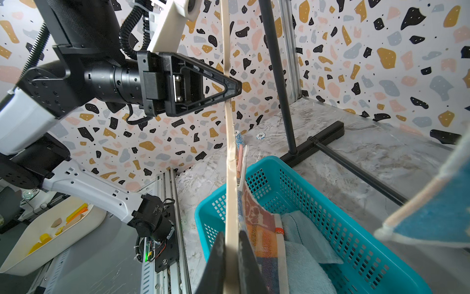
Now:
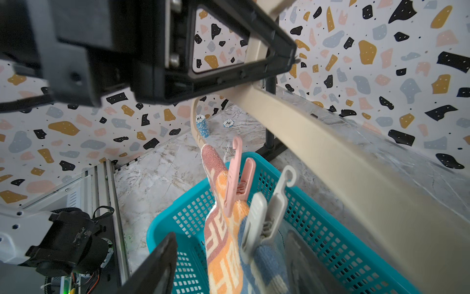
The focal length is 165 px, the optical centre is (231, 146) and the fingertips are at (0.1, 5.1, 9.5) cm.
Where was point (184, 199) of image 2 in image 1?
[219, 191]
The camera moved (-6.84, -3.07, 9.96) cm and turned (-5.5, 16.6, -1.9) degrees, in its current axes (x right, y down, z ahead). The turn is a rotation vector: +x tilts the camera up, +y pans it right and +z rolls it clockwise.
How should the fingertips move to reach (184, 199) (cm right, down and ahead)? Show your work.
In image 1: (219, 191)
Lens distortion: small
With the camera's turn undone = (219, 191) rotated by (5.5, -16.6, 1.9) degrees = (168, 175)
Parallax in y = 175 − 199 = -24 px
Pixels from centre = 175 − 146 = 29 px
Depth = (focal length × move down − pixels from centre × move ahead) ÷ parallax = (165 × (-3.07) − 29 × 9.96) ÷ (-24) = (-506.55 − 288.84) ÷ (-24) = -795.39 ÷ (-24) = 33.1 cm
Right of the camera ≈ -9.5 cm
Down from the camera ≈ 10.1 cm
From the fingertips = (right, down, depth) − fingertips = (-9.5, 10.1, 33.1) − (0.1, 5.1, 9.5) = (-9.6, 5.0, 23.6) cm
Between the fingers? no
